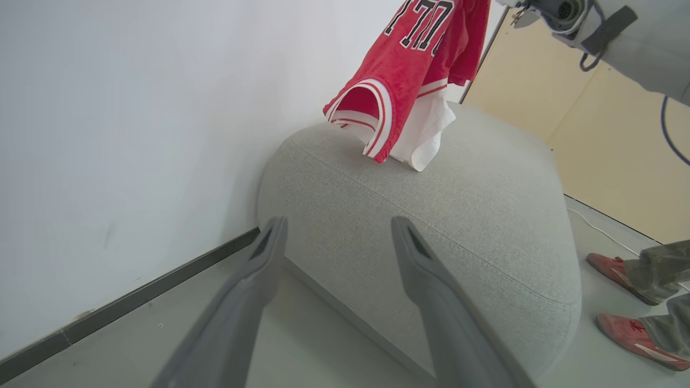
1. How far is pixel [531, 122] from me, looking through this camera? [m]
1.587 metres
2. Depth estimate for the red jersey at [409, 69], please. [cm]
33.9 centimetres
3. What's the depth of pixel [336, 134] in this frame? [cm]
48.9 centimetres
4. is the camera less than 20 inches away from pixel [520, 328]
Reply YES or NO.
YES
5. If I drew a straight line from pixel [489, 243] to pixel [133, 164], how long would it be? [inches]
19.4 inches
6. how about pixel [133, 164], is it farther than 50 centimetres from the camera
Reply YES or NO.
NO
